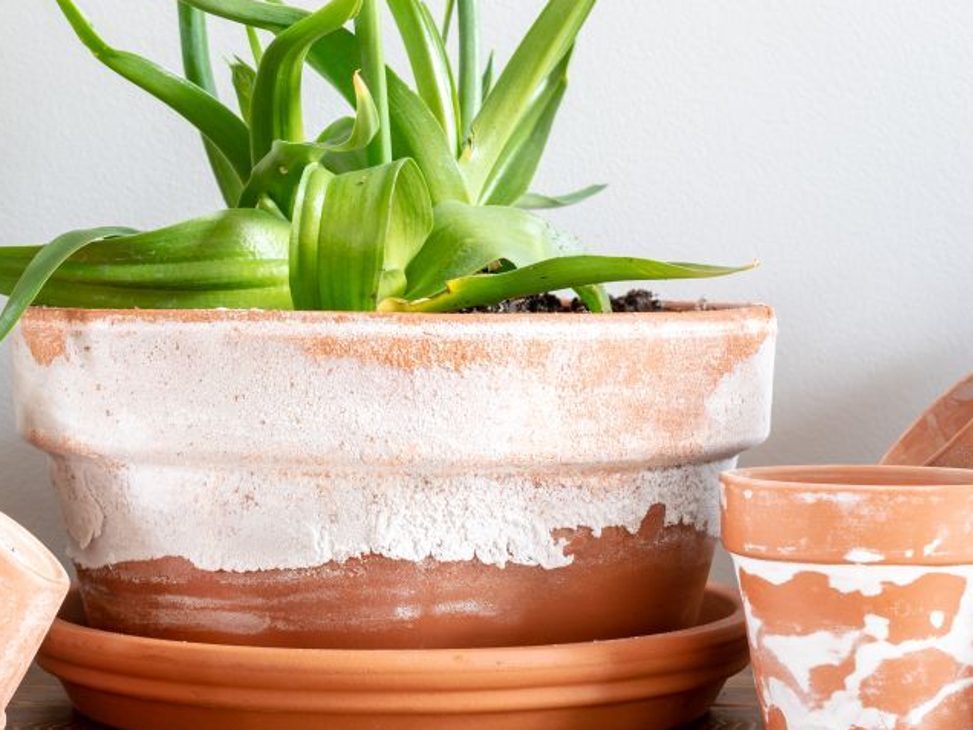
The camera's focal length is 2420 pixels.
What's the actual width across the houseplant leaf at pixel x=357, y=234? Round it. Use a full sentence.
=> The houseplant leaf at pixel x=357, y=234 is approximately 2 in in width.
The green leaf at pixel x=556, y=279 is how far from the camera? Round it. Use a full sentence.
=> In this image, the depth of the green leaf at pixel x=556, y=279 is roughly 30 in.
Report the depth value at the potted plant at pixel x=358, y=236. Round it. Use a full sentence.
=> From the lens, the potted plant at pixel x=358, y=236 is about 31 in away.
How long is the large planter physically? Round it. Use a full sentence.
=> Taking its longest dimension, the large planter measures about 9 in.
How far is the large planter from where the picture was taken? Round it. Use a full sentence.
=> Relative to the camera, the large planter sits at a depth of 30 in.
